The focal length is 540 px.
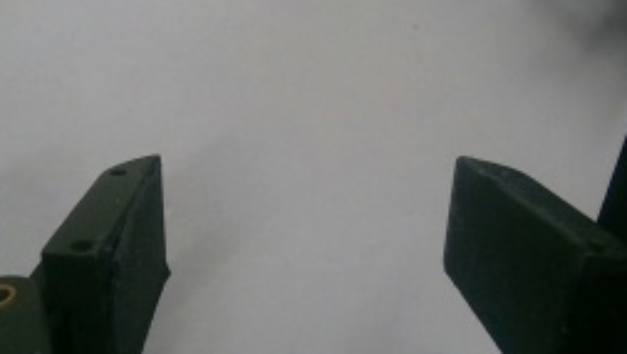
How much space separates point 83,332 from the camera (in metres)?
0.070

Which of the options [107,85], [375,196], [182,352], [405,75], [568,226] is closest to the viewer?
[568,226]

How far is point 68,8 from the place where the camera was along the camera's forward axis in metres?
0.162

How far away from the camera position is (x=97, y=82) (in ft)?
0.510

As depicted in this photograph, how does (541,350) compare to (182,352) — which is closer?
(541,350)

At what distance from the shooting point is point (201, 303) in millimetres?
141

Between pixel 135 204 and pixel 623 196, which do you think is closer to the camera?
pixel 135 204

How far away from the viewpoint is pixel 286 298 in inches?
6.07

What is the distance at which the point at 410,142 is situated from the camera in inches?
8.27

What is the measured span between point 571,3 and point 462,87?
13.8 centimetres

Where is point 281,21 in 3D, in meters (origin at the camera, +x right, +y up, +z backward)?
(-0.013, 0.060, -0.207)

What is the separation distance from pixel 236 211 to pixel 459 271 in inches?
2.94

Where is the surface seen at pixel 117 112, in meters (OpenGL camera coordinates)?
(-0.058, 0.019, -0.154)

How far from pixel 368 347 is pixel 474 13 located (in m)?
0.187

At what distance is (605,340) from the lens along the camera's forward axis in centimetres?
7.8

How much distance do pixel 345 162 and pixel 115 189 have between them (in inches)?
4.41

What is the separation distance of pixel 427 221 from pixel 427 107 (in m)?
0.053

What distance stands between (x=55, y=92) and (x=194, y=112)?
0.042 metres

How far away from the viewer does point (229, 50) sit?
18.7 cm

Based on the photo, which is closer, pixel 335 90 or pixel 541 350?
pixel 541 350

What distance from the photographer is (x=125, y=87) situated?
0.159 meters

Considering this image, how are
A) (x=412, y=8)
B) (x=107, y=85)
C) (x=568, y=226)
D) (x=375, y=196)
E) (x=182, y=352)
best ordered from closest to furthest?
(x=568, y=226) < (x=182, y=352) < (x=107, y=85) < (x=375, y=196) < (x=412, y=8)

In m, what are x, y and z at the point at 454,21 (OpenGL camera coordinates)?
(0.066, 0.074, -0.266)
